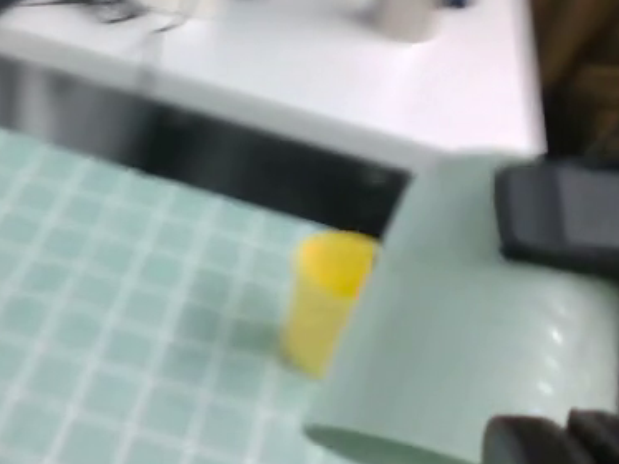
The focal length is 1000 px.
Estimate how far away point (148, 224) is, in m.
0.81
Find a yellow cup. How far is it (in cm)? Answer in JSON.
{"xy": [328, 295], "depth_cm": 64.7}
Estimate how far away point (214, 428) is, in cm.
64.9
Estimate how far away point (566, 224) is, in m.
0.24
